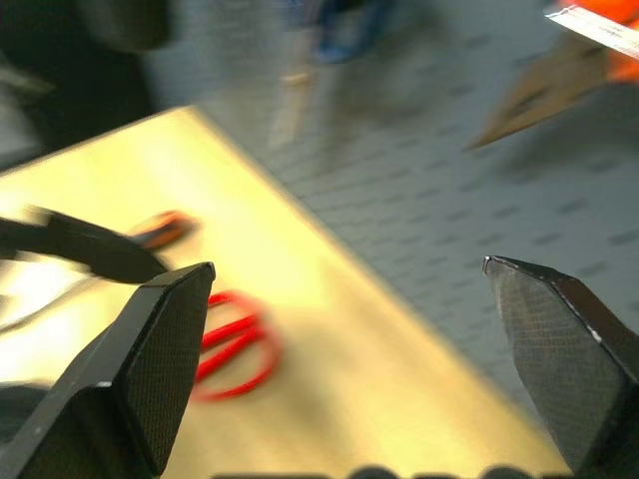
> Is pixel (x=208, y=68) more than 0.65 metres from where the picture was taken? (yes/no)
No.
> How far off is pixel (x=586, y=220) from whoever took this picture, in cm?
18.1
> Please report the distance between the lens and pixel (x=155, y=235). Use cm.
38.1
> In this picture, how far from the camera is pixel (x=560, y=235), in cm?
19.4
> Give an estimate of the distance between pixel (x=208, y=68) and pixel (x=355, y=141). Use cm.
22.3
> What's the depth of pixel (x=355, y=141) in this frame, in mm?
281
